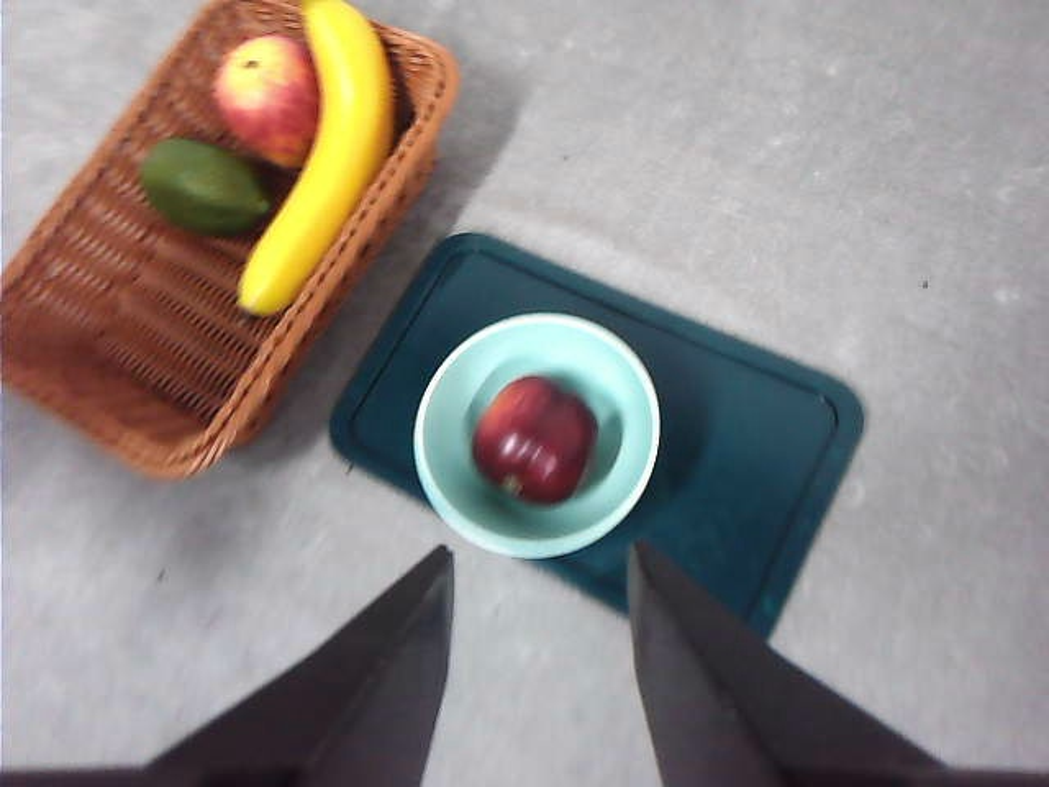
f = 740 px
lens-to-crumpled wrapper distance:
Can't see any crumpled wrapper
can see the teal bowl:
Yes
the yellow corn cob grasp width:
Not in frame
